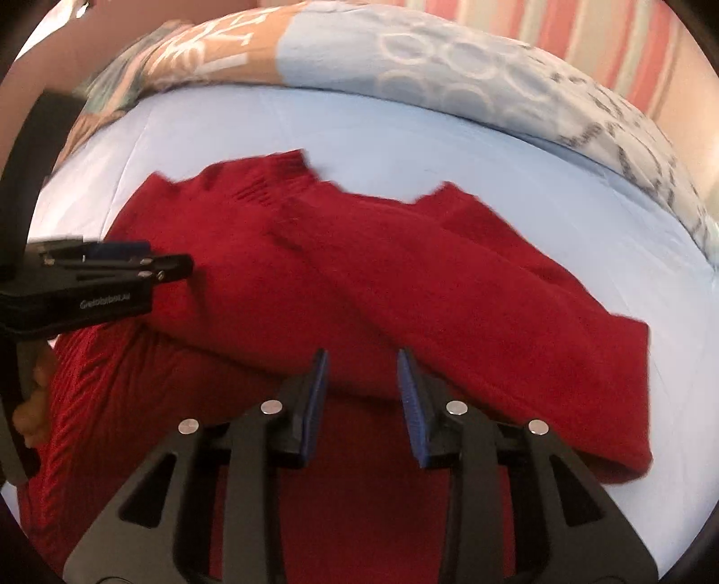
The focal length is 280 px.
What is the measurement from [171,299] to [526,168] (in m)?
0.401

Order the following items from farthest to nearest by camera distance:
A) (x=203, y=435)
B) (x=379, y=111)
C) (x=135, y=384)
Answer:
(x=379, y=111), (x=135, y=384), (x=203, y=435)

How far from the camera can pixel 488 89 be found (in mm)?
305

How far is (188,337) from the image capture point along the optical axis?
0.144 m

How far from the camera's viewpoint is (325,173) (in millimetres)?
251

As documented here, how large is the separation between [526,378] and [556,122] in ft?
1.331

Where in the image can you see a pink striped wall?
(584, 31)

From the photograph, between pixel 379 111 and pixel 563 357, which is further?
pixel 379 111

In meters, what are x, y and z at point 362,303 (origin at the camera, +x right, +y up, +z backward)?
(0.002, -0.009, -0.152)

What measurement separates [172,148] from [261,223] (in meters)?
0.275

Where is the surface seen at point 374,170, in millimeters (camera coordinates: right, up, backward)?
(15, 115, -257)

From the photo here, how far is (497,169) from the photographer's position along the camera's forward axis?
27.8 centimetres

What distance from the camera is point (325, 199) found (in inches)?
8.27

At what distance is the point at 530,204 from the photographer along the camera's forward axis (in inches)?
9.73

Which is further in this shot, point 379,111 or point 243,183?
point 379,111

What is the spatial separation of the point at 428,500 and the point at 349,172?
0.877ft

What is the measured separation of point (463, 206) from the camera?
207 millimetres

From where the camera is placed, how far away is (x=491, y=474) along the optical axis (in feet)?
0.157
